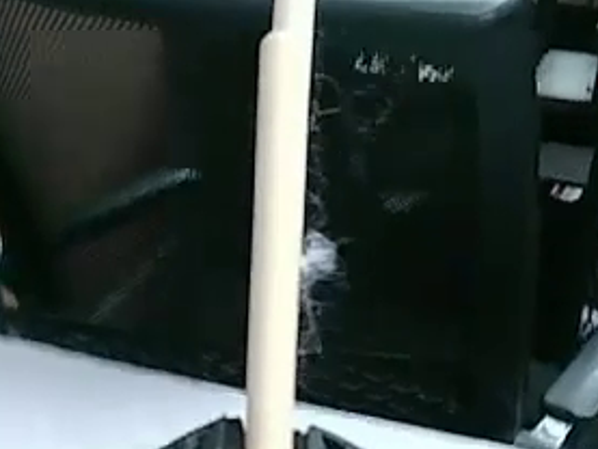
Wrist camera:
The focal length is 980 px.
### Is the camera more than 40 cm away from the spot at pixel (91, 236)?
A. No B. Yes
B

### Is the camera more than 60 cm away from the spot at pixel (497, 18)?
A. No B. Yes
A

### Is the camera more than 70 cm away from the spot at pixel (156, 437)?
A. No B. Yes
A

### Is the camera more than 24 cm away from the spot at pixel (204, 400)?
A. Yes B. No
A

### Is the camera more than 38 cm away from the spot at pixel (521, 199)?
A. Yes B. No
A

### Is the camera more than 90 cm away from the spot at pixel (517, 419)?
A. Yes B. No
B

